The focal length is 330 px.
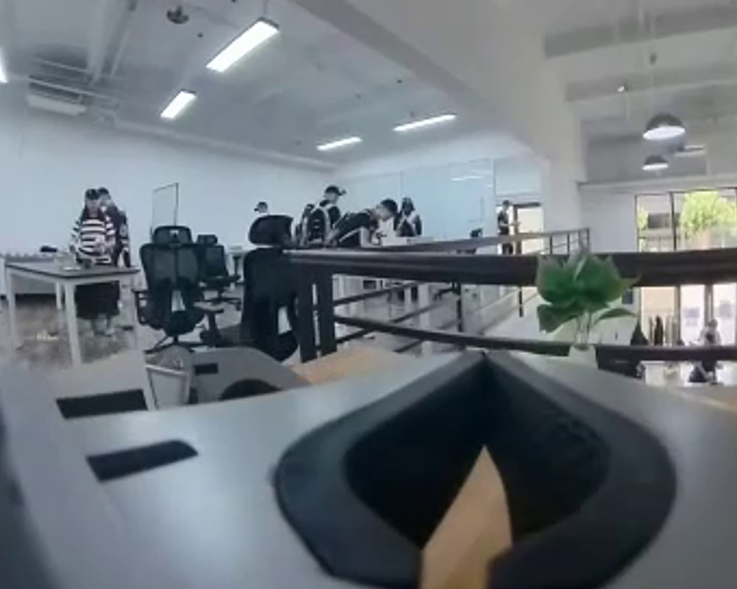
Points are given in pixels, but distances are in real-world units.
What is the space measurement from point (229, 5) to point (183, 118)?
2335mm

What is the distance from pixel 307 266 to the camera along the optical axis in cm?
138.5

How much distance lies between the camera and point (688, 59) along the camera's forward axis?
7.144 ft

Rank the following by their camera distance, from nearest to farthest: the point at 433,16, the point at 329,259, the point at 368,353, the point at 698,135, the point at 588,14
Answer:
the point at 368,353 → the point at 329,259 → the point at 433,16 → the point at 588,14 → the point at 698,135

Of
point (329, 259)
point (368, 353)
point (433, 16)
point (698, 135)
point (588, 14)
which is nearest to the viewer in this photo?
point (368, 353)

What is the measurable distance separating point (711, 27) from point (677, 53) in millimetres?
694

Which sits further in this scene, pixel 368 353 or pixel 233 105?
pixel 233 105

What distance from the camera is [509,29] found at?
7.769 ft

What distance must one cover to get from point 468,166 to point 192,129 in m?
4.527

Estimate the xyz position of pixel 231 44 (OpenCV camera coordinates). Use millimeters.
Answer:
(-1449, -2132, 2559)

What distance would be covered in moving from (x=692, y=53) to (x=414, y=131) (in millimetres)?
4583

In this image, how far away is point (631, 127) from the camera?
12.614 ft

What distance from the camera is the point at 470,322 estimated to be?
2502 mm

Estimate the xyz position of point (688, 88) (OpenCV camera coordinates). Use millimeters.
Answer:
(4556, -2816, 2597)

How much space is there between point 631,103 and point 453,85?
13.258ft

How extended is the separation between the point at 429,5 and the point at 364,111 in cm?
402.6

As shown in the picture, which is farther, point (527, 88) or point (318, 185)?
point (318, 185)

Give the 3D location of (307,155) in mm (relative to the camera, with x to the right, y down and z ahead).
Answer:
(-1247, -2500, 5991)

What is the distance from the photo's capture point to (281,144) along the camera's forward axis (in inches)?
227.45

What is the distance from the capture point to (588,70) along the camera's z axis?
311.3cm

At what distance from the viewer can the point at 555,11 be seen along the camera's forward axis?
7.597 feet

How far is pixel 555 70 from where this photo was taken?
3.298 metres
